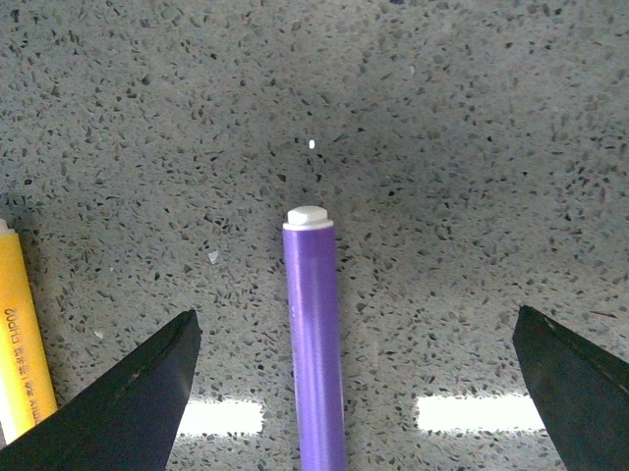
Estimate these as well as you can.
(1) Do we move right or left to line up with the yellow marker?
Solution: From what I can see, left.
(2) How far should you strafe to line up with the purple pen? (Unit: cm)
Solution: Roughly 0.9 cm to the left for the purple pen.
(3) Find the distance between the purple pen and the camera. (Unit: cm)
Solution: The camera is 12.3 cm from the purple pen.
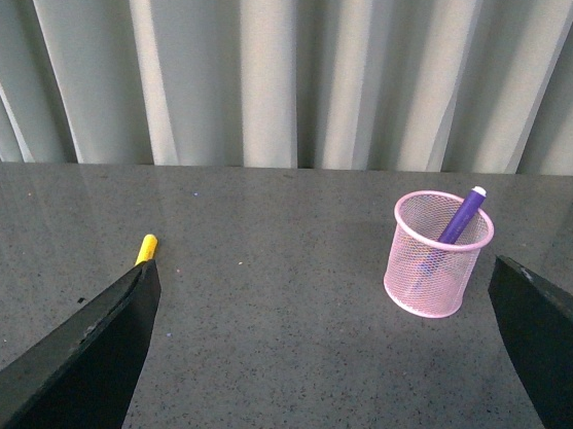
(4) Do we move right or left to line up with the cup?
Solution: From what I can see, right.
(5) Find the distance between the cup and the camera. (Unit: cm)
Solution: The camera is 36.9 cm from the cup.
